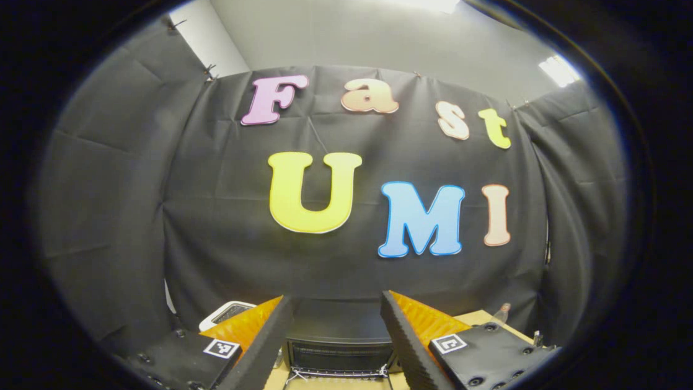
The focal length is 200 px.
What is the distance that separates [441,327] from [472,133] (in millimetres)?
1018

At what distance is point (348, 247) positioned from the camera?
70.2 centimetres

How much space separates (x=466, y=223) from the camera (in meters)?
0.741

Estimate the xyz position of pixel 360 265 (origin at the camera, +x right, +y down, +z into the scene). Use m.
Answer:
(0.055, 0.296, 0.693)

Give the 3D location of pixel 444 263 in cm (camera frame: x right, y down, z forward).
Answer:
(41.7, 31.2, 71.1)

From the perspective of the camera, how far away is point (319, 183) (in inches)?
29.04

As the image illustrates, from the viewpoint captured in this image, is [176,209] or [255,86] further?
[255,86]

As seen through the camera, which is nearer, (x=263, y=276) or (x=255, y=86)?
(x=263, y=276)

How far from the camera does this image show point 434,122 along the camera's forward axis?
0.788 m

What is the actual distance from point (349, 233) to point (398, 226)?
0.188 m

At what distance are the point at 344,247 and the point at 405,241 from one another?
0.239 m

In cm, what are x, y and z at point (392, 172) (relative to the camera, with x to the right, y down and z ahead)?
(17.9, -9.9, 74.8)

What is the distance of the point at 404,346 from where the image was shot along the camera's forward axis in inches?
2.84

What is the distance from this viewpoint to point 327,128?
781 mm

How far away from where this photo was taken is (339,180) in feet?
2.393

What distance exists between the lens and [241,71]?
1755mm

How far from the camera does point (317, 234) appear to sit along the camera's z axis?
701mm

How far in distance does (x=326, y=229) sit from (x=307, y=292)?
0.291 metres

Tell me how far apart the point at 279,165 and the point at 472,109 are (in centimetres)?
104.3

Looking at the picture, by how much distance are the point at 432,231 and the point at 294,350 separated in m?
0.672

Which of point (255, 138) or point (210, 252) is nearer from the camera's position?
point (210, 252)
